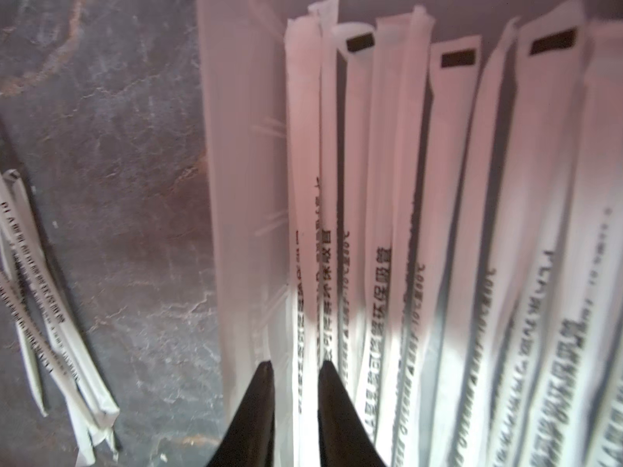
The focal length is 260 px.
How far back from the lens is the spot at (556, 310)? Give it in cm. Format: JSON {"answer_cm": 9.5}
How far does the spot at (502, 380) lie from the point of view of this shot? Give it in cm. Format: JSON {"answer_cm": 10.7}
Say how much deeper the spot at (63, 87) sits than the spot at (460, 292). Give it in cm. Format: JSON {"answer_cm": 4.6}
From this vantage point, how far off is the spot at (373, 405)? Give it in cm. Format: JSON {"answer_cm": 12.3}
How far away does the spot at (163, 263) sit from the point where this was shot? Give it in cm. Format: JSON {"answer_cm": 15.6}
the camera and the spot at (480, 325) less than 8 cm apart? Format: JSON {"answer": false}
Not the pixel distance, the real one: how far is the spot at (163, 263) from the spot at (556, 310)? Give it in cm. Format: JSON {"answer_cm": 18.4}
